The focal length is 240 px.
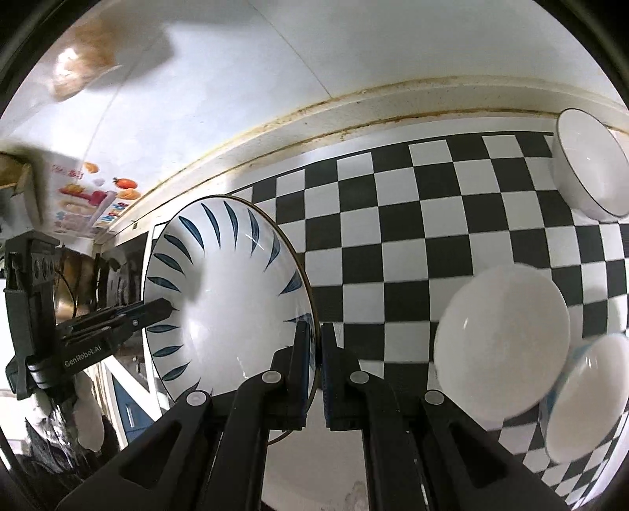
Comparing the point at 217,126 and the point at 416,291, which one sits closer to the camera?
the point at 416,291

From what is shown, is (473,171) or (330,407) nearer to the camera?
(330,407)

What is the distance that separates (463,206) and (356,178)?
117 mm

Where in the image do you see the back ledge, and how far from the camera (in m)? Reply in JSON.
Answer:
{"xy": [452, 103], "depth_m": 0.185}

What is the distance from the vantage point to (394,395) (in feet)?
0.212

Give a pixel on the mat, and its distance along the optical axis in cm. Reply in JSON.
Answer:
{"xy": [413, 236], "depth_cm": 21.2}

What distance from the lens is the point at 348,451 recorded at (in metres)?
0.209

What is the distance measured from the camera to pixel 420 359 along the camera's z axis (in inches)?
7.65

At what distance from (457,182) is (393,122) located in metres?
0.104

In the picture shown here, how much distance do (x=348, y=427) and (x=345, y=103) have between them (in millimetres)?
277

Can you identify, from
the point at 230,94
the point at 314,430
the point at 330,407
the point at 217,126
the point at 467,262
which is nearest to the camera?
the point at 330,407

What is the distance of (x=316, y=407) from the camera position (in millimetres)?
234

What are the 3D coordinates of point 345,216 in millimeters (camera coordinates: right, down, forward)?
(33, -52, 248)

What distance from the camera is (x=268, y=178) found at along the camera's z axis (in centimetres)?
30.8

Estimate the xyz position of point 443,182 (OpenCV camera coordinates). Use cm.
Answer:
(12.7, -8.2, 20.1)

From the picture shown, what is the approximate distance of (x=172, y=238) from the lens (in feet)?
0.576

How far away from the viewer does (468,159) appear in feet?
0.619

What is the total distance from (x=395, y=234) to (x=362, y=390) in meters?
0.179

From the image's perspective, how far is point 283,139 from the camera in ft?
0.932
